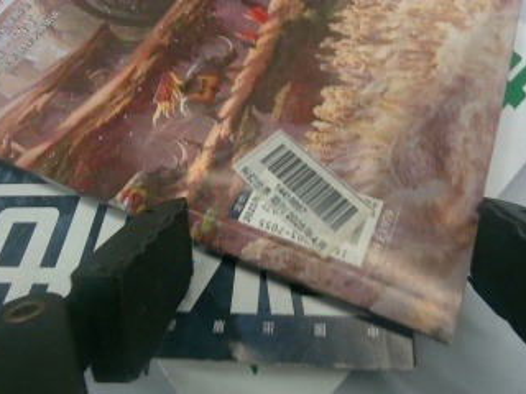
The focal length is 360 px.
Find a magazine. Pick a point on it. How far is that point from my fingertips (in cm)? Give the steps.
Where the fingertips would meet: pixel (328, 217), depth ≈ 11.2 cm
Magazine: pixel (332, 96), depth ≈ 11.0 cm
Forward = object depth - fingertip depth = 11.0 - 11.2 = -0.2 cm
Right of the fingertips ≈ 0.1 cm
Down from the fingertips ≈ -3.7 cm
Straight-line distance = √(forward² + right² + down²) = √((-0.2)² + 0.1² + (-3.7)²) = 3.7 cm
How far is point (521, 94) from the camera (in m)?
0.129
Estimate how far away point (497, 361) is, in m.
0.105
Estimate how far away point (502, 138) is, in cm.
12.0
